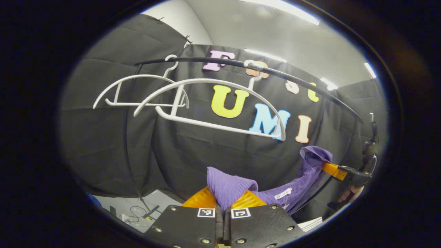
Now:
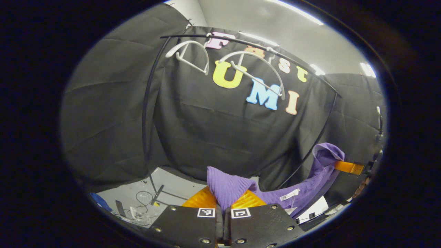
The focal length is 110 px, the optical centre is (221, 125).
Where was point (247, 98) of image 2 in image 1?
[250, 129]
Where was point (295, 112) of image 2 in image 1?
[306, 140]
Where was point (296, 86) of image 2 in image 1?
[307, 108]
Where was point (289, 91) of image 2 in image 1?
[299, 116]
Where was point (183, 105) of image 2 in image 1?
[180, 136]
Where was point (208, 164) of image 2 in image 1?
hidden
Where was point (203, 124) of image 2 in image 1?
[200, 157]
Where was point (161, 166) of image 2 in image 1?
[160, 189]
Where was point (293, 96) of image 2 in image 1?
[303, 121]
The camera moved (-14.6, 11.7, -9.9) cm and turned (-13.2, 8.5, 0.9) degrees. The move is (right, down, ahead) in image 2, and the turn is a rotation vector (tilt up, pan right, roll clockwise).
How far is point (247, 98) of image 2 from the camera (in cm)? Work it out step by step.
Match in image 1: (250, 129)
Lens distortion: too large to triangulate
Depth ~ 102.2 cm
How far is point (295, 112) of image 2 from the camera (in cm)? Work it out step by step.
Match in image 1: (306, 140)
Lens distortion: too large to triangulate
Depth ~ 109.0 cm
